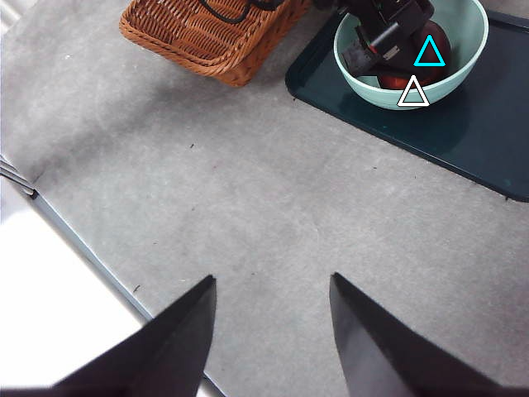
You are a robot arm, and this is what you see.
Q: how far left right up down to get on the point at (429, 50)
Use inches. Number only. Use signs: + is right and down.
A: +4.9, -2.9
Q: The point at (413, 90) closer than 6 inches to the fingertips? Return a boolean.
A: false
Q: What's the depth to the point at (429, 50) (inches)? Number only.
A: 11.7
